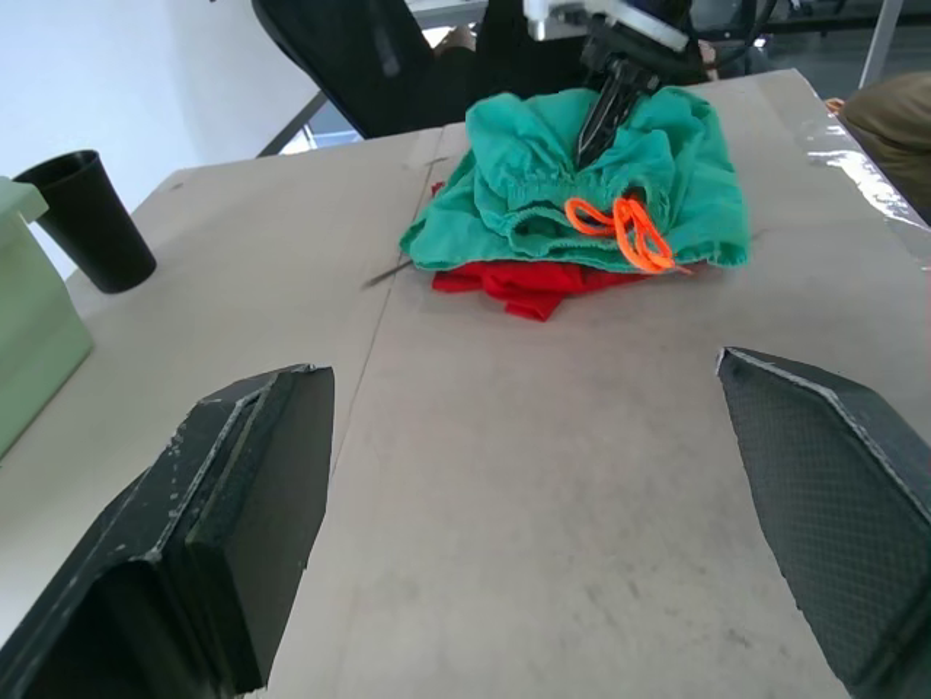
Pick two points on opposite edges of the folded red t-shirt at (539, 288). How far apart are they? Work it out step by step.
Real span: about 4.2 cm
Endpoints: (539, 262), (539, 321)
Span in the image = 321 - 262 = 59 px
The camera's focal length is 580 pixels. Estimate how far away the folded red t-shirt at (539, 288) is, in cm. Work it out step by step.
Depth = focal length * real span / span in the image = 580 * 4.2 / 59 = 41.3 cm
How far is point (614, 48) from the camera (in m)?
0.379
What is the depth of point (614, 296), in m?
0.403
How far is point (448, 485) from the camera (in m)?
0.323
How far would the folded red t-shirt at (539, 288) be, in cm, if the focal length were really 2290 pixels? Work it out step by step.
Depth = focal length * real span / span in the image = 2290 * 4.2 / 59 = 163.0 cm
